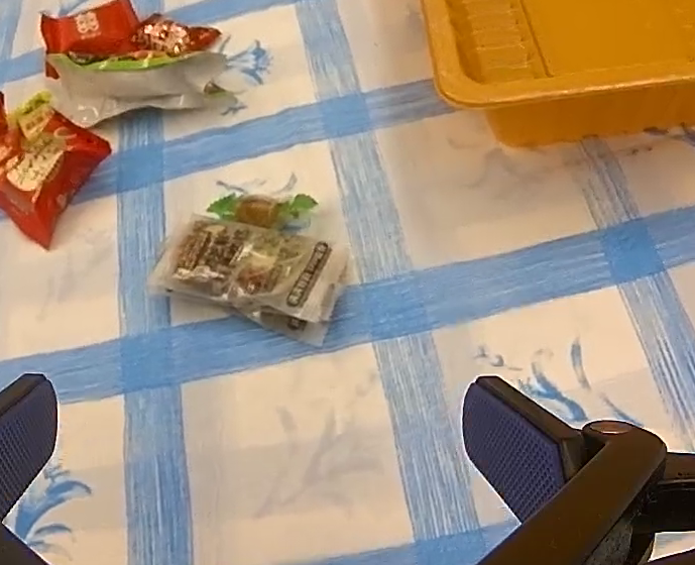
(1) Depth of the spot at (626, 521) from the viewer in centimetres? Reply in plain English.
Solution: Approximately 8.0 centimeters.
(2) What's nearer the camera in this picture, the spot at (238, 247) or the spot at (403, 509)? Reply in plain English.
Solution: The spot at (403, 509) is nearer.
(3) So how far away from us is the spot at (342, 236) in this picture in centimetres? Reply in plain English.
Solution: It's about 35.3 centimeters away.
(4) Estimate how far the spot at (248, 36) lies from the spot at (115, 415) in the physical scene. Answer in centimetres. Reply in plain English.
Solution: Somewhere around 24.4 centimeters.
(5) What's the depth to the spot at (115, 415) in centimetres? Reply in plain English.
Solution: 32.1 centimeters from the camera.
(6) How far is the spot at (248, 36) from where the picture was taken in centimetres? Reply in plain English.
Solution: The depth is 43.9 centimeters.
